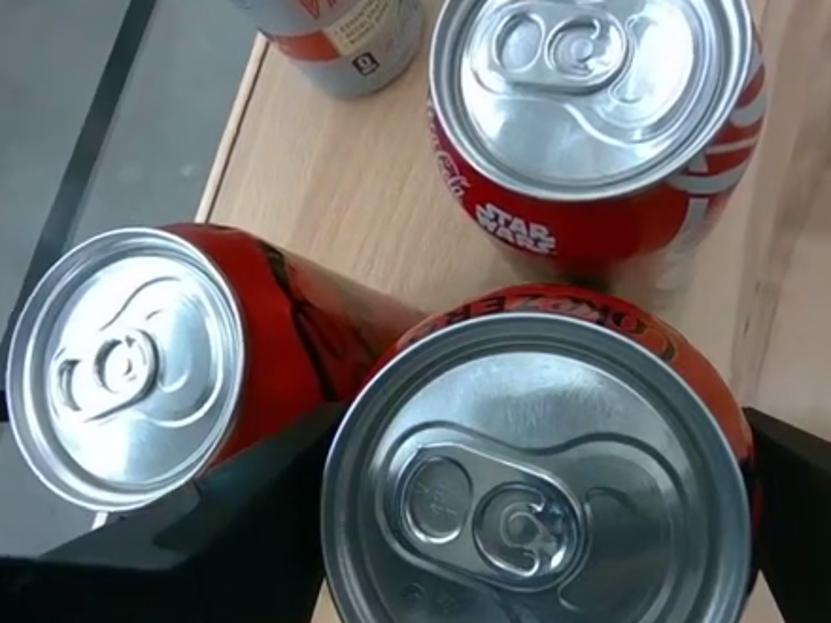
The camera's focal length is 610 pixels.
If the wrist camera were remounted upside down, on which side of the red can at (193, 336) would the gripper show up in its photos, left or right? Left
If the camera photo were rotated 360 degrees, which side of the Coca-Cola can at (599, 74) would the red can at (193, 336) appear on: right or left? Left
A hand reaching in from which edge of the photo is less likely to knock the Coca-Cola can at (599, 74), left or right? Left
